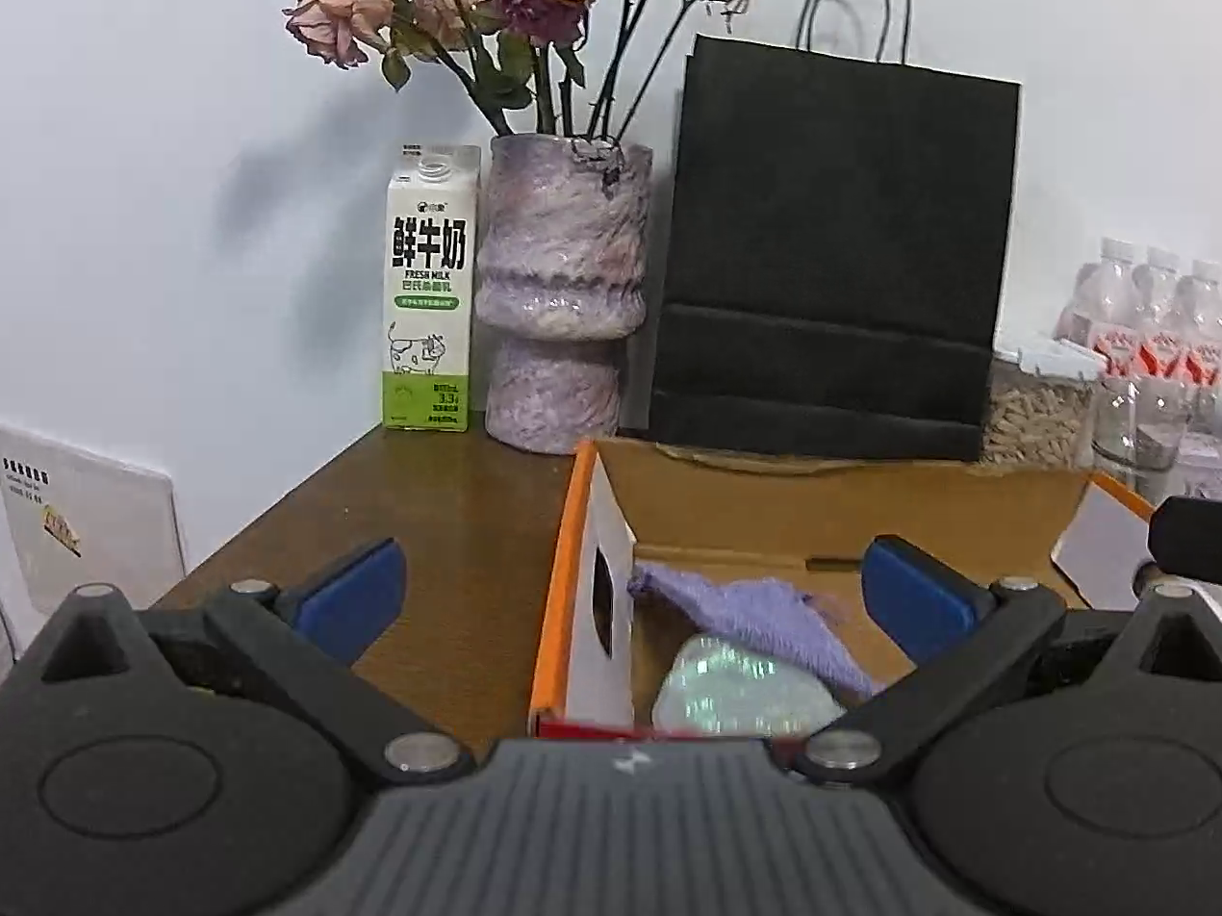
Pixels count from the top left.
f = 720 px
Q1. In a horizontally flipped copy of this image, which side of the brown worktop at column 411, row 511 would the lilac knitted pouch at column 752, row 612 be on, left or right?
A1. left

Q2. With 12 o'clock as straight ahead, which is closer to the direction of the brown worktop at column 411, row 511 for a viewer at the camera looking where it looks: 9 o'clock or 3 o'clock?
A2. 9 o'clock

